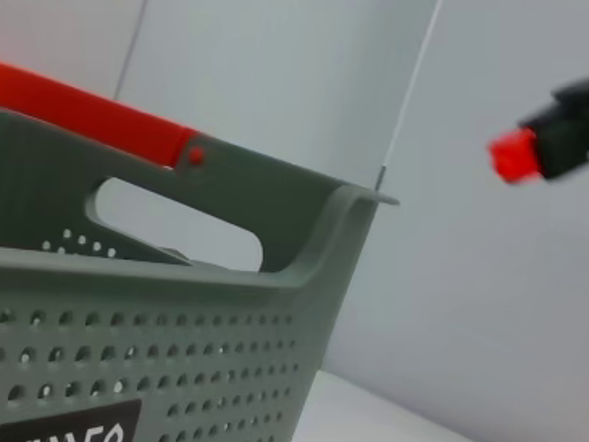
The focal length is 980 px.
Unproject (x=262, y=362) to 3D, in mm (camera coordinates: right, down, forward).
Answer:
(-12, 51, 356)

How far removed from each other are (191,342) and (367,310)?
65.5 cm

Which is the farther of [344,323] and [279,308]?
[344,323]

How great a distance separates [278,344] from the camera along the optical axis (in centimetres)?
36.6

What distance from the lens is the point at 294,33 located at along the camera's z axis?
2.470ft

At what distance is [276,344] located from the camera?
0.36 meters

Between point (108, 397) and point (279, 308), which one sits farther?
point (279, 308)

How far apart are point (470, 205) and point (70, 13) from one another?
0.47m

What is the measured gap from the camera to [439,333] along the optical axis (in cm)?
92.3

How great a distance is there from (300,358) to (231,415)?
0.154ft

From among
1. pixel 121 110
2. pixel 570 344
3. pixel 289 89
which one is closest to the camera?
pixel 121 110

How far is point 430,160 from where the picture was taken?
0.93 m

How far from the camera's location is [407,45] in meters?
0.91

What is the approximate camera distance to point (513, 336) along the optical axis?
0.89 metres

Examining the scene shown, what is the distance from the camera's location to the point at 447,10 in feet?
3.06

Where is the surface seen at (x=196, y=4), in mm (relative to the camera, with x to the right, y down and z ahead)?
(-65, -144, 646)

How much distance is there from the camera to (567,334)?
0.87 meters

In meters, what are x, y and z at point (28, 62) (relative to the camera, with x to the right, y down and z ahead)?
(-0.149, -0.089, 0.541)

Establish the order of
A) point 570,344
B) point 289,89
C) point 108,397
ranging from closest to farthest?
1. point 108,397
2. point 289,89
3. point 570,344

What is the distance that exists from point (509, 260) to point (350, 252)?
1.771ft

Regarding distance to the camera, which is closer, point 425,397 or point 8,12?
point 8,12

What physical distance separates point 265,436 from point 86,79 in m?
0.29

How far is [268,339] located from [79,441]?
95mm
